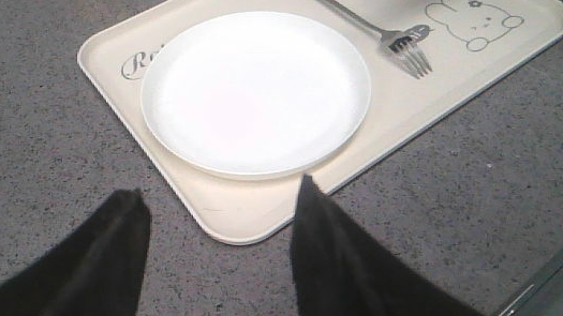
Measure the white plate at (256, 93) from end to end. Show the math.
Physical span ≈ 18.1 cm
Edges: (142, 95), (370, 95)
Span in the image = 370 - 142 = 228 px
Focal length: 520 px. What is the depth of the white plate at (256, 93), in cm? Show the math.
Distance = focal length · physical span / span in the image = 520 · 18.1 / 228 = 41.3 cm
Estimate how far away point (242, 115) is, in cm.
42.0
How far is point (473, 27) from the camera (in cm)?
47.0
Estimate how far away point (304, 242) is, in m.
0.114
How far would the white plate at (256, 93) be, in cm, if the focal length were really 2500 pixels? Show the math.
Distance = focal length · physical span / span in the image = 2500 · 18.1 / 228 = 198.5 cm
